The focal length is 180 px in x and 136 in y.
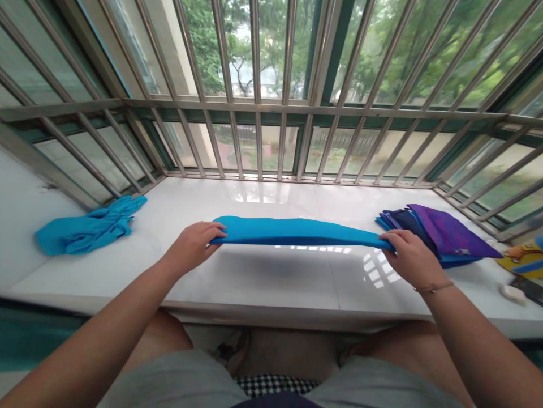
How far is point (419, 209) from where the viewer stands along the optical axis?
58.7cm

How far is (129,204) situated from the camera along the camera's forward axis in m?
0.692

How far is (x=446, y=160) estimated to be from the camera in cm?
79.4

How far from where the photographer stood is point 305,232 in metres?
0.451

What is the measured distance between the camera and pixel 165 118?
749 millimetres

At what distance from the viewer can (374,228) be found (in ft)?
3.096

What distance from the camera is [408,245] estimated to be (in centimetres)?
36.5

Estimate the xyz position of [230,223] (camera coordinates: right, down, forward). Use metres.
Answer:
(-0.111, 0.071, 0.497)

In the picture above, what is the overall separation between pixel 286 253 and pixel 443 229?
1.613ft

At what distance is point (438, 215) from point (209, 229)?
28.34 inches

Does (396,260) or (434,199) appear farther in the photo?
(434,199)

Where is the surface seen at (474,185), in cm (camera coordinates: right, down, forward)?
(91.3, -10.8, 74.3)

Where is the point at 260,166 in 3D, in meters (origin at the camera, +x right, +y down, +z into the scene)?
(-0.054, -0.243, 0.864)

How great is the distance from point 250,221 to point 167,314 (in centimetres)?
43.2

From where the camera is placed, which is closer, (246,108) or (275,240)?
(275,240)

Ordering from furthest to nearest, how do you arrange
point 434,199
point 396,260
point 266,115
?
point 434,199 → point 266,115 → point 396,260

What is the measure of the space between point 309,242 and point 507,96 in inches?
39.72

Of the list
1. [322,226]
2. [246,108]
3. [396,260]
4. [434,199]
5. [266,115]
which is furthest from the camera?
[434,199]

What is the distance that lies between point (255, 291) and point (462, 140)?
3.721 ft

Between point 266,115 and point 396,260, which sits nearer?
point 396,260

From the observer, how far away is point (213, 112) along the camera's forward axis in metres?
0.674

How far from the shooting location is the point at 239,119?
696 mm

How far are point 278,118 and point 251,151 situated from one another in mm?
5172
